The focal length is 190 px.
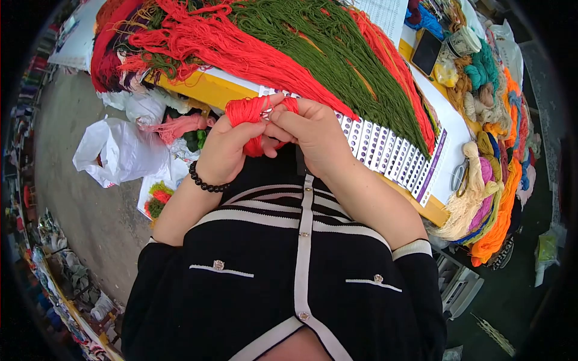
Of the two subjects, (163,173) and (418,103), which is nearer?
(418,103)

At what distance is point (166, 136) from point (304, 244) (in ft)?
3.20

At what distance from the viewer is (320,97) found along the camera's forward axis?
34.2cm

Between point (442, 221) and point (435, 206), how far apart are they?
79 millimetres

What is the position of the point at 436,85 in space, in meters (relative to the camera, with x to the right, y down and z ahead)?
(0.461, -0.295, 0.372)

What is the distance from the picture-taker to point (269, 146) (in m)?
0.25

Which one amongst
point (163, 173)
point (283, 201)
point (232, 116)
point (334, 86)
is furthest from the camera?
point (163, 173)

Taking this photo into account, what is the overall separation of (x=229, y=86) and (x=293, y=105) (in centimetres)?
21.7

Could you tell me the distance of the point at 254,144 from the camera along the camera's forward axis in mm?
253

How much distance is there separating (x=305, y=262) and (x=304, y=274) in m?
0.01

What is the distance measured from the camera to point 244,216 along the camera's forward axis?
0.782 ft

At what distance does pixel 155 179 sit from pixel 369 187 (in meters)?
1.20

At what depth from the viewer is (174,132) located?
2.800 ft

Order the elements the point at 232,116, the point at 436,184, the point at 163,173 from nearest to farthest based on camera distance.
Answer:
the point at 232,116 → the point at 436,184 → the point at 163,173

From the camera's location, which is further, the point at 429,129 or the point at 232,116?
the point at 429,129

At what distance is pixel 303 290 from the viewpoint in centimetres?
17.7

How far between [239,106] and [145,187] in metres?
1.18

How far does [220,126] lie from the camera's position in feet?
0.72

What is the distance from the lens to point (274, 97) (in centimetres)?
23.0

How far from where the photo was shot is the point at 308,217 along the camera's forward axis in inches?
10.11

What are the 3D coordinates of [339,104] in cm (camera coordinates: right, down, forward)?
(10.9, -15.7, 34.7)

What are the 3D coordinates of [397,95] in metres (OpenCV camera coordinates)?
(0.247, -0.192, 0.330)

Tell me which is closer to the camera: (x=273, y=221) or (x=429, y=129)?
(x=273, y=221)
